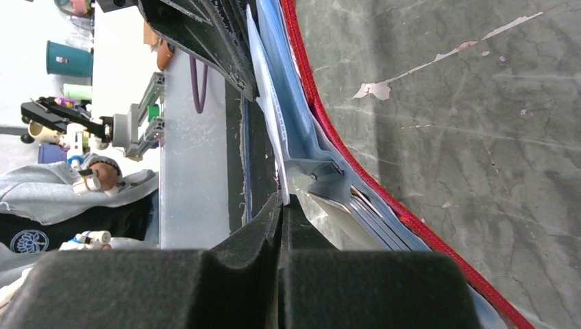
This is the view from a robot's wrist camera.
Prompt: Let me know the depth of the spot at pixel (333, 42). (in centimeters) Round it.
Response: Around 25 cm

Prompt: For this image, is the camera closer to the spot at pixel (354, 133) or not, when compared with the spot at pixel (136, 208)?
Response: Yep

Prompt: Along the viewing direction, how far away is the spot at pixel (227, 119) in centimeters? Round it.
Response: Around 40 cm

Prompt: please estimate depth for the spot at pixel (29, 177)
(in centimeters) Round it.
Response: Around 103 cm

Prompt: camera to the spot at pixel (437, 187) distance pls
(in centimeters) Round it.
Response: Around 17 cm

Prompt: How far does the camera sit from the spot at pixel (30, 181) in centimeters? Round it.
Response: Around 102 cm

